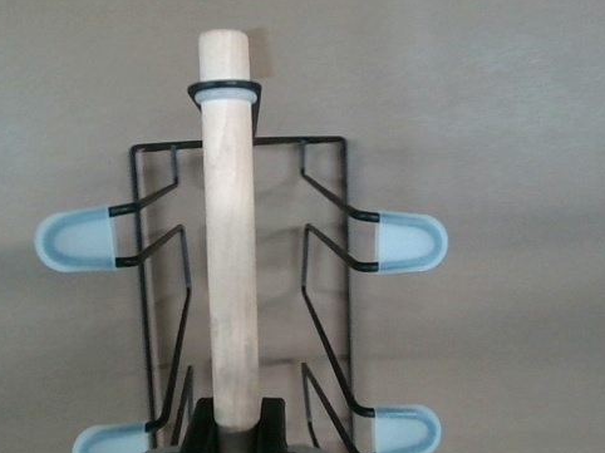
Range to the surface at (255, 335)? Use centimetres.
~14.0 centimetres.

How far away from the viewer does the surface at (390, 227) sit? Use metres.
~0.162 metres.

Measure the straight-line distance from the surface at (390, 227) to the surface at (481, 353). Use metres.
~0.204 metres.

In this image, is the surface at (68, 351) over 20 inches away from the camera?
No.

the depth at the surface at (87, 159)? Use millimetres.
~296 millimetres.

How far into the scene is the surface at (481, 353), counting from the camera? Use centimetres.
~32.6 centimetres.

